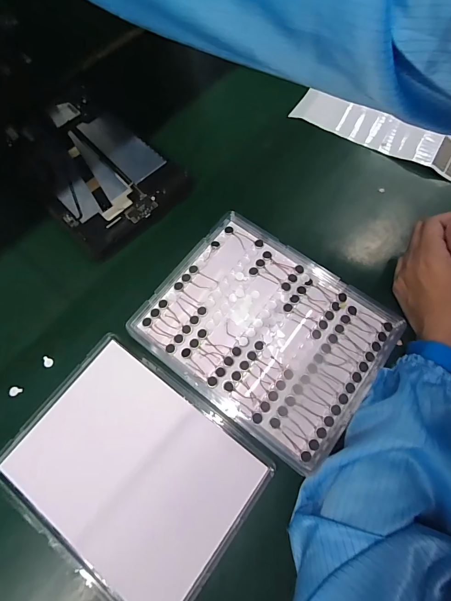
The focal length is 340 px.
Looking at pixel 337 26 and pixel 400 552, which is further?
pixel 400 552

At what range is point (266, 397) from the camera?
30.7cm

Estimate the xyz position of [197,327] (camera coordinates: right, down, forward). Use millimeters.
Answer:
(-27, 27, 332)

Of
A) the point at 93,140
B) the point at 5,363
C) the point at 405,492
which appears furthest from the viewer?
the point at 93,140

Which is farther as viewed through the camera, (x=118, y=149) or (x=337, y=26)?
(x=118, y=149)

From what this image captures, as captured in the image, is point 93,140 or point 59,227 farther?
point 93,140

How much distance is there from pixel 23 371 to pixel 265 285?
27.0 centimetres

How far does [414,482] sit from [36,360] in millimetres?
372

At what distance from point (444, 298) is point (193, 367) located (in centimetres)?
24.0

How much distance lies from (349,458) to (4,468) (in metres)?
0.308

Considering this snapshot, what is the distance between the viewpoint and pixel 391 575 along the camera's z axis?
0.221 m

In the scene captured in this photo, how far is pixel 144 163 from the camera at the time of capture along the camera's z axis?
0.432m

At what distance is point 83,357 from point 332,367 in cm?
25.1

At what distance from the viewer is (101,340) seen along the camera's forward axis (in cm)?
35.8

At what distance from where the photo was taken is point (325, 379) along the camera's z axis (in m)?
0.312

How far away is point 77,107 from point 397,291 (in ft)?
1.565

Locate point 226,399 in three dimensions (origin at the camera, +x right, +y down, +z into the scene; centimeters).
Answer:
(0.1, 9.0, 30.9)

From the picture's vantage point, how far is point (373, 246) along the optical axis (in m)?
0.413

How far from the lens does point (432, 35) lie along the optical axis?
191 mm

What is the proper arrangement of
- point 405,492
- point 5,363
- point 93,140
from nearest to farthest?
point 405,492
point 5,363
point 93,140

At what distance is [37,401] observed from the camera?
34.1 cm

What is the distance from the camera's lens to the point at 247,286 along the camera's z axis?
0.347 m

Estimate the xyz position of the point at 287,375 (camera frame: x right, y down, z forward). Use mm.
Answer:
(58, 69, 313)
